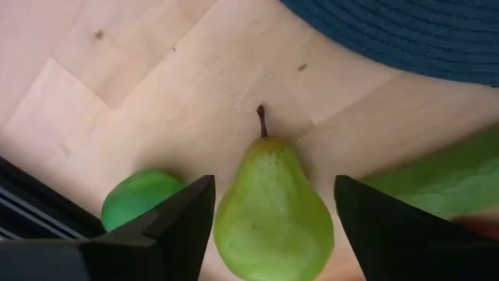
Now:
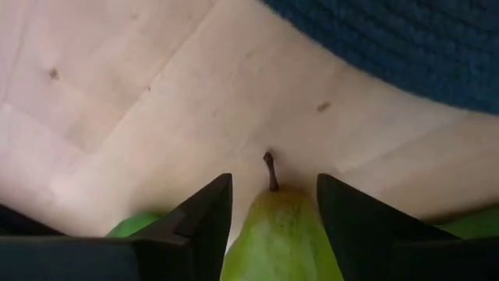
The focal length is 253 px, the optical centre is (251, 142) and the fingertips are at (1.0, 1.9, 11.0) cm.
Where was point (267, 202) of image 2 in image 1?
[259, 148]
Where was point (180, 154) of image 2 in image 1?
[190, 109]
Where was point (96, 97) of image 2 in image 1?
[129, 55]
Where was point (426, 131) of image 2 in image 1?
[373, 87]
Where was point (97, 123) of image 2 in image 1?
[126, 79]
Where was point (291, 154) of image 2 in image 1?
[278, 107]
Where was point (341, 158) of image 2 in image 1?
[315, 112]
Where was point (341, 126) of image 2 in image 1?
[314, 84]
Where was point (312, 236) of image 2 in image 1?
[294, 177]
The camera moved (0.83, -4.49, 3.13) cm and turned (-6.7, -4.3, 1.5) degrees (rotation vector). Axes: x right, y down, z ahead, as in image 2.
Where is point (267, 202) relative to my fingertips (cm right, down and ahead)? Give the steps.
Same point in image 1: (259, 148)
Lens distortion: small
Without the rotation = (259, 148) rotated by (6.7, 4.3, -1.5) degrees = (278, 118)
Shift in y = 118 − 202 = -84 px
Pixels from centre = 118 − 142 = -24 px
Depth = (focal length × move down − pixels from centre × move ahead) / shift = (253 × (-4.49) − (-24) × 3.13) / (-84) = (-1135.97 − (-75.12)) / (-84) = -1060.85 / (-84) = 12.6 cm
Right of the camera = (x − centre x) × depth / focal length = (267 − 251) × 12.6 / 253 = 0.8 cm
Down from the camera = (y − centre y) × depth / focal length = (202 − 142) × 12.6 / 253 = 3.0 cm
Offset = (right, down, depth) − fingertips = (0.8, 3.0, 12.6) − (1.0, 1.9, 11.0) = (-0.2, 1.1, 1.6) cm
Between the fingers? maybe
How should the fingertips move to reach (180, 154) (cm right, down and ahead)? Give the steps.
Same point in image 1: (190, 109)
Lens distortion: small
Without the rotation = (190, 109) rotated by (6.7, 4.3, -1.5) degrees = (207, 80)
Shift in y = 80 − 154 = -74 px
Pixels from centre = 80 − 142 = -62 px
Depth = (focal length × move down − pixels from centre × move ahead) / shift = (253 × (-4.49) − (-62) × 3.13) / (-74) = (-1135.97 − (-194.06)) / (-74) = -941.91 / (-74) = 12.7 cm
Right of the camera = (x − centre x) × depth / focal length = (180 − 251) × 12.7 / 253 = -3.6 cm
Down from the camera = (y − centre y) × depth / focal length = (154 − 142) × 12.7 / 253 = 0.6 cm
Offset = (right, down, depth) − fingertips = (-3.6, 0.6, 12.7) − (1.0, 1.9, 11.0) = (-4.6, -1.3, 1.7) cm
Between the fingers? no
